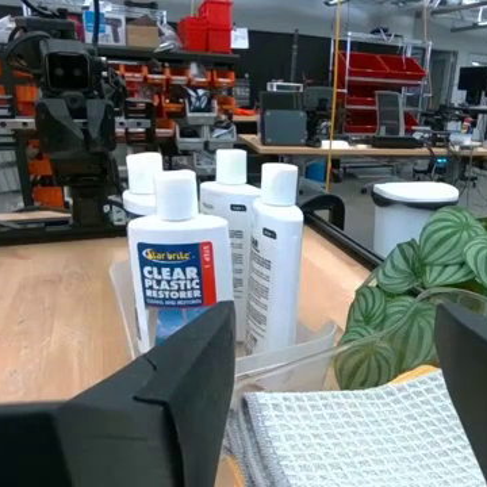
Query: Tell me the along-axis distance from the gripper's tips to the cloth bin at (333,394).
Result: Approximately 3.9 inches.
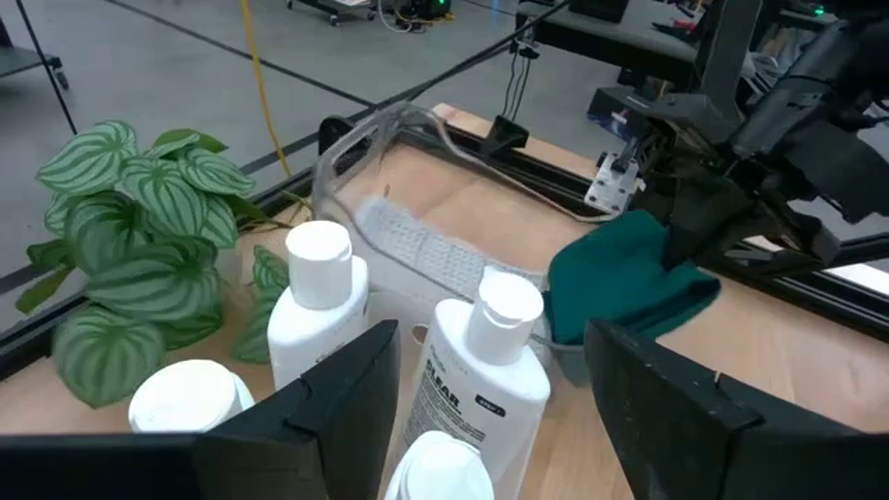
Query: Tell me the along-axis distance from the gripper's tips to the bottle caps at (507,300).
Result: Approximately 2.5 inches.
